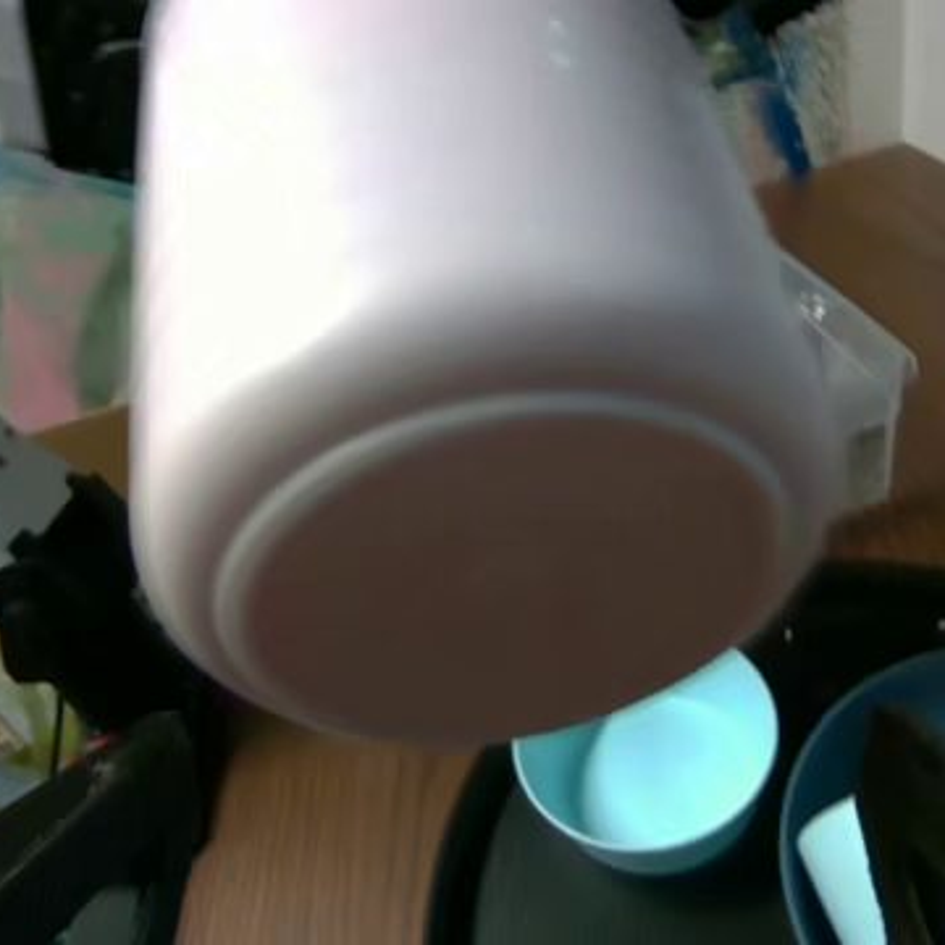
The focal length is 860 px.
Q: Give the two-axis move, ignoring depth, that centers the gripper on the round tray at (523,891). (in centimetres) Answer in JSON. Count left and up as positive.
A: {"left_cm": 0.0, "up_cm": -26.6}
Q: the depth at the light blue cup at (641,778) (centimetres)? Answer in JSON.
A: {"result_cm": 41.7}
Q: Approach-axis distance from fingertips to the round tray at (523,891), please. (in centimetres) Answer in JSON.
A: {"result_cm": 20.1}
